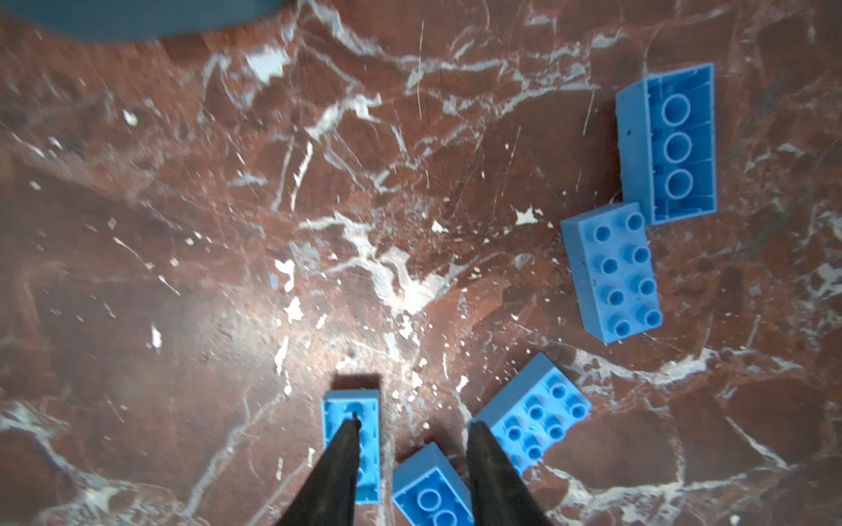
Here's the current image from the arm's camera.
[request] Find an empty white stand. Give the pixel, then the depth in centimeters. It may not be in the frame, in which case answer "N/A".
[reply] N/A
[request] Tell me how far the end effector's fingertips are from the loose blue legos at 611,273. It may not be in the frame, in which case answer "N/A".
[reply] Approx. 12.4 centimeters
